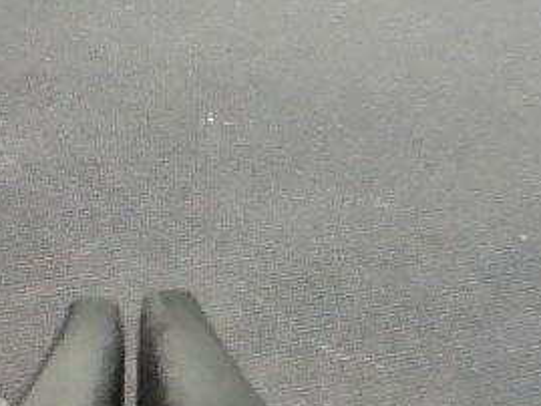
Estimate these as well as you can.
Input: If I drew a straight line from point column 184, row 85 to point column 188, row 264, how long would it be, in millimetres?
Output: 126 mm
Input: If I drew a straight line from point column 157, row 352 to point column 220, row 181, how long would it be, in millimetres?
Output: 428 mm
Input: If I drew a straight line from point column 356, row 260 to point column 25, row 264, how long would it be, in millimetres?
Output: 168 mm
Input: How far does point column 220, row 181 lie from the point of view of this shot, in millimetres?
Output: 530 mm
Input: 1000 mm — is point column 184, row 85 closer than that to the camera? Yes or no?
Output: yes
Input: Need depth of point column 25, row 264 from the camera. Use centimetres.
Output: 46.6 cm
